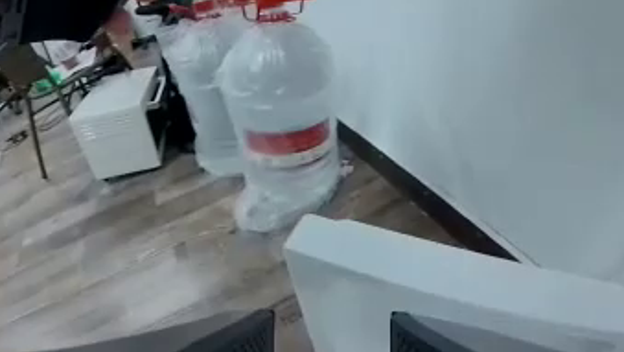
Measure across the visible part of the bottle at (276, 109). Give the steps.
Actual size ≈ 22.1 cm
Edges: (232, 116), (332, 102)
Apparent size = √((332 − 232)² + (116 − 102)²) = 101 px
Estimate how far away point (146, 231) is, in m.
0.694
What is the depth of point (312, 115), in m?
0.579
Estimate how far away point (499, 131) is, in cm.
44.5
